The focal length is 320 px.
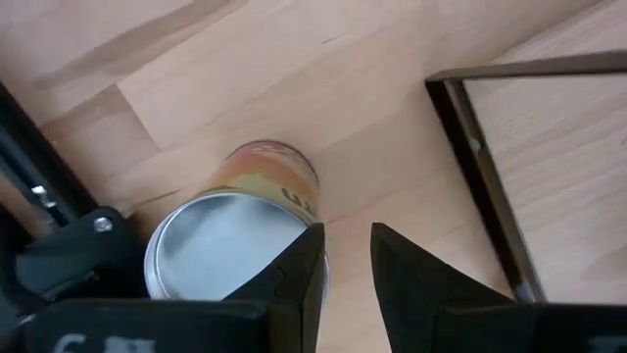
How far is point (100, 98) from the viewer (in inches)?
7.36

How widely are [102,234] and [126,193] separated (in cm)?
3.0

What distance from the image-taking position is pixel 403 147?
19.3cm

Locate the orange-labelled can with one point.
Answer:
(238,240)

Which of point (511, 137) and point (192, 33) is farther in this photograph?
point (192, 33)

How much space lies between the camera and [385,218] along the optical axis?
208 millimetres

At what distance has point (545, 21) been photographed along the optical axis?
17.0 centimetres

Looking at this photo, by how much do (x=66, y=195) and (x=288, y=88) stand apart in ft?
0.484

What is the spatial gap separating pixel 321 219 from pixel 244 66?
105mm

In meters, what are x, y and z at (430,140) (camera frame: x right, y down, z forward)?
(0.069, -0.024, 0.192)

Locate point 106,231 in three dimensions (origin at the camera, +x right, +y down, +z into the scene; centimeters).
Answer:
(-12.5, 3.1, 18.8)

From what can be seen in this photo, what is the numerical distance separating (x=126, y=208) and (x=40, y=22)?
0.115 m

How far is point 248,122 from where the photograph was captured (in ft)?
0.623

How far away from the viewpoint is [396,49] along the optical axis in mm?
176

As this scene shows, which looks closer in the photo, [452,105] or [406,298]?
[406,298]

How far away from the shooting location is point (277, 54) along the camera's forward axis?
0.583 ft

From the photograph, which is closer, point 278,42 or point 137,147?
point 278,42

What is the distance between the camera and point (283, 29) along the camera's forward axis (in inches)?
6.84
